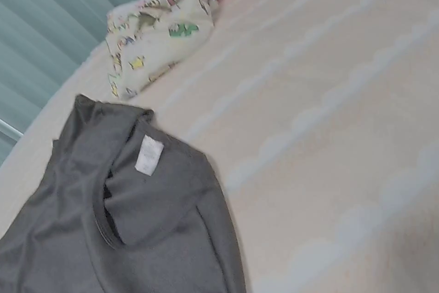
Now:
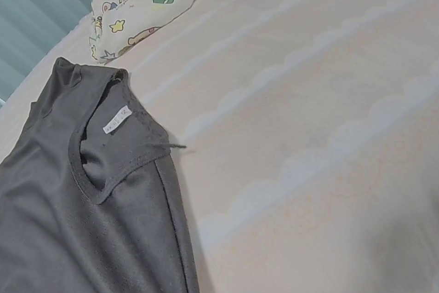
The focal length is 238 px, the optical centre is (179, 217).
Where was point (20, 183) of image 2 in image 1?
[48, 225]
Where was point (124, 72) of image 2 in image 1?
[150, 112]
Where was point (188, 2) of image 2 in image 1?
[206, 34]
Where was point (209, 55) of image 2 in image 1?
[240, 93]
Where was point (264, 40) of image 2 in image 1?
[296, 76]
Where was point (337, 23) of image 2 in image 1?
[368, 55]
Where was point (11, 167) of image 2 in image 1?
[36, 205]
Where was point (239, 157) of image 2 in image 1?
[290, 212]
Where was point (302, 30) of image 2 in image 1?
[334, 64]
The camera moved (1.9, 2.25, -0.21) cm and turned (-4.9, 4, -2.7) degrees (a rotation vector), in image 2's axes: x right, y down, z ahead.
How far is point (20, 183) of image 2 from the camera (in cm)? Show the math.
In image 1: (48, 225)
Lens distortion: too large to triangulate
Estimated depth: about 27.2 cm
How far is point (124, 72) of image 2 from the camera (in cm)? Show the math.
In image 1: (150, 112)
Lens distortion: too large to triangulate
Estimated depth: about 24.9 cm
